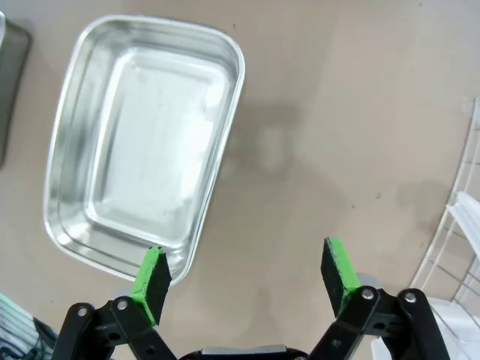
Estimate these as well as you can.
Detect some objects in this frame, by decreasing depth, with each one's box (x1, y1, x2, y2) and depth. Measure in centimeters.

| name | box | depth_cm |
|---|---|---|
| white wire rack | [411, 98, 480, 359] | 24.1 |
| silver metal tray | [44, 16, 244, 283] | 21.5 |
| white plastic object | [447, 191, 480, 256] | 15.0 |

